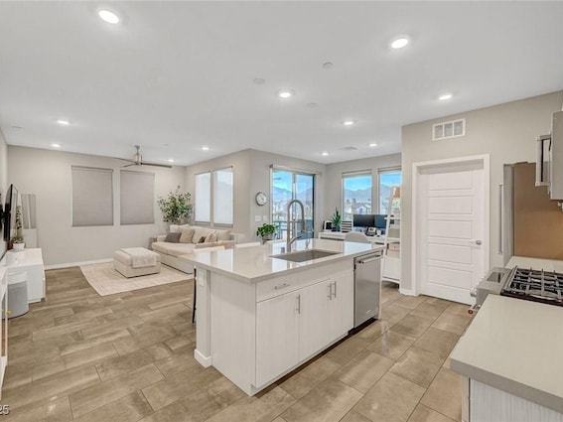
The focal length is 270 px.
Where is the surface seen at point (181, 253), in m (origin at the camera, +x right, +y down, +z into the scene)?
(-2.18, 0.93, 5.81)

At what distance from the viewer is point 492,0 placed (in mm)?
1825

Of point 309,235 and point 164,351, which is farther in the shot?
point 309,235

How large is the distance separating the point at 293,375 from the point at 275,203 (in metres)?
4.88

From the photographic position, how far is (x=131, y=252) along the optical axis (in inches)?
219

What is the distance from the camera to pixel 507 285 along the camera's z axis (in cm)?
158

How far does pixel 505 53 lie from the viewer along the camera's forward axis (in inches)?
95.9

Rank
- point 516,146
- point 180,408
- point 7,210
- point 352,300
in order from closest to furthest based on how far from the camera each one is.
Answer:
point 180,408, point 352,300, point 516,146, point 7,210

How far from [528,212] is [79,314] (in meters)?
4.99

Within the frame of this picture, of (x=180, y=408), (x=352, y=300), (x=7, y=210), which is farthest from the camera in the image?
(x=7, y=210)

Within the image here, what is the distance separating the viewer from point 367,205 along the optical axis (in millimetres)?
7162

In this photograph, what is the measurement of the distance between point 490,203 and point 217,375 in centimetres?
389

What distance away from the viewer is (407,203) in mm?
4412

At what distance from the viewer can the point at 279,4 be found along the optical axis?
1818 millimetres

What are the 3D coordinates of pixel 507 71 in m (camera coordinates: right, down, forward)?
(2.23, -1.37, 2.77)

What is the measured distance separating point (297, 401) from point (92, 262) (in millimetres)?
6775

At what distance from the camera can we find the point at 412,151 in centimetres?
436

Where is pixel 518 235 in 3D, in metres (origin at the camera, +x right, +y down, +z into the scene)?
(2.02, 0.21, 2.40)

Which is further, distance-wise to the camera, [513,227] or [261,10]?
[513,227]

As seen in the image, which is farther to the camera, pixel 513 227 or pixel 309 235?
pixel 309 235

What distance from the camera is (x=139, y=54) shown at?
93.4 inches

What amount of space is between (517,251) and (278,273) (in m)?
2.08

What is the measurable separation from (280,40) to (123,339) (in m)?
3.27
